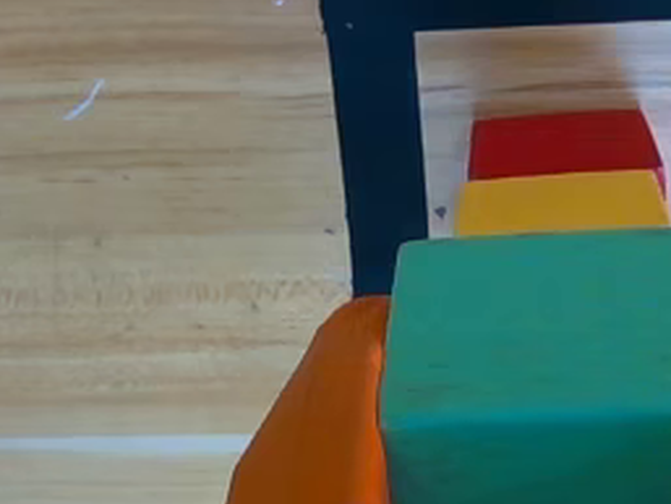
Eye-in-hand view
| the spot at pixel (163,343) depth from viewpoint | 11.0 inches |
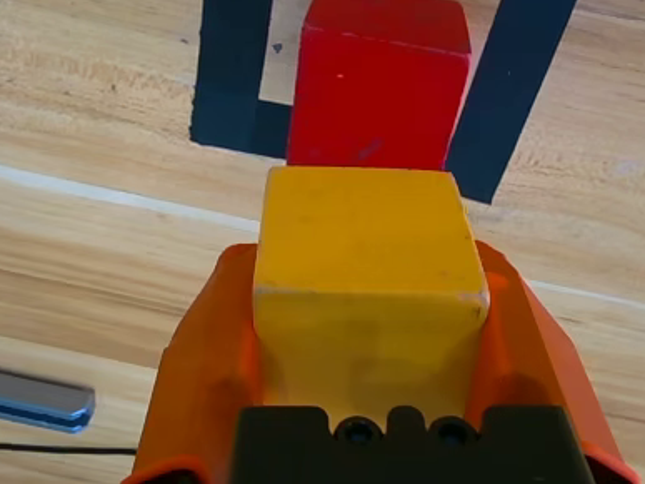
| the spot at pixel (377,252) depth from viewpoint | 4.7 inches |
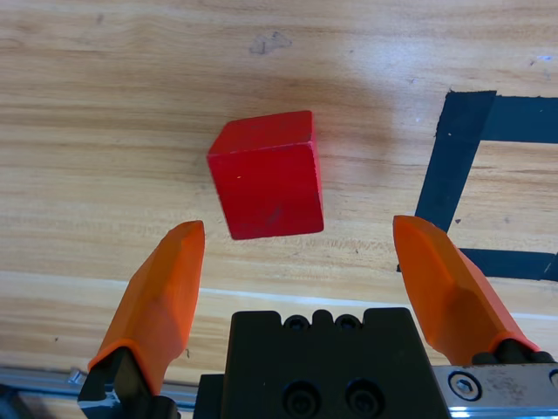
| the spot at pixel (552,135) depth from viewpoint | 6.0 inches |
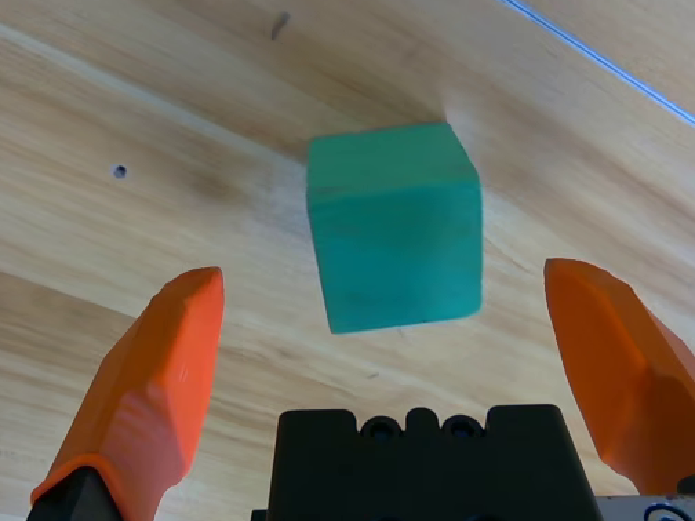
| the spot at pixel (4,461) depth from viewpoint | 9.0 inches |
